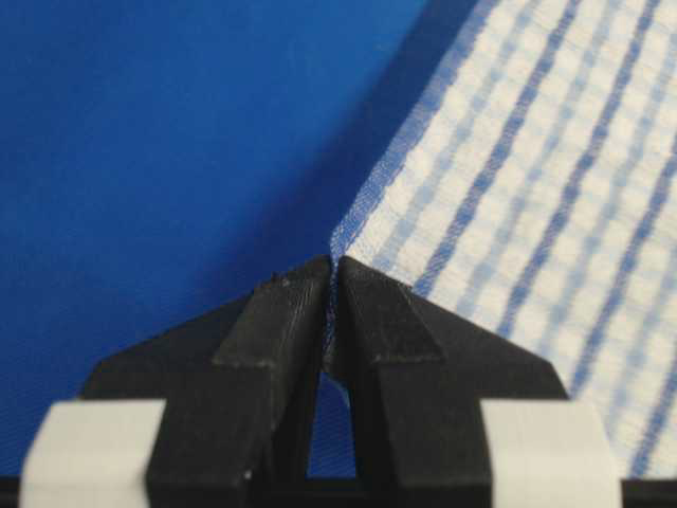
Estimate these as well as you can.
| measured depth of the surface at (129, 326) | 20 centimeters |
